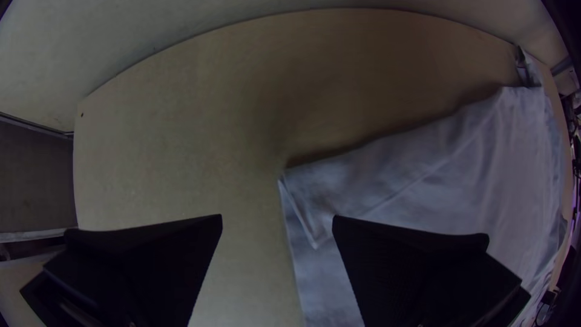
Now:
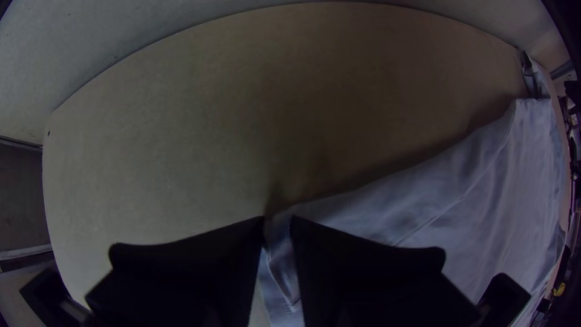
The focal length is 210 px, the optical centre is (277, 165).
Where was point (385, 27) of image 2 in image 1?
[381, 28]
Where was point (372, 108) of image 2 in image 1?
[370, 90]
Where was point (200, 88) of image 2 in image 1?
[235, 75]
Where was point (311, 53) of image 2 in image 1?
[322, 50]
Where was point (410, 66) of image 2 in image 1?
[401, 59]
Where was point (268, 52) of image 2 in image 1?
[289, 49]
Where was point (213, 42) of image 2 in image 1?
[244, 40]
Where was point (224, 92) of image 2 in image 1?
[255, 78]
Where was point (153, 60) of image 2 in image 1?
[191, 52]
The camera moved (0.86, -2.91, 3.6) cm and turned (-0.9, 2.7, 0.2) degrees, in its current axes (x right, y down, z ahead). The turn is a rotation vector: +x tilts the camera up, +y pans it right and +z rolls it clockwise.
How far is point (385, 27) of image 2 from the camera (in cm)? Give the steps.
Same point in image 1: (381, 28)
Lens distortion: too large to triangulate
Depth by eye ~ 13.3 cm
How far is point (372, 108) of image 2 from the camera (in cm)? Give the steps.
Same point in image 1: (370, 90)
Lens distortion: too large to triangulate
Depth by eye ~ 12.6 cm
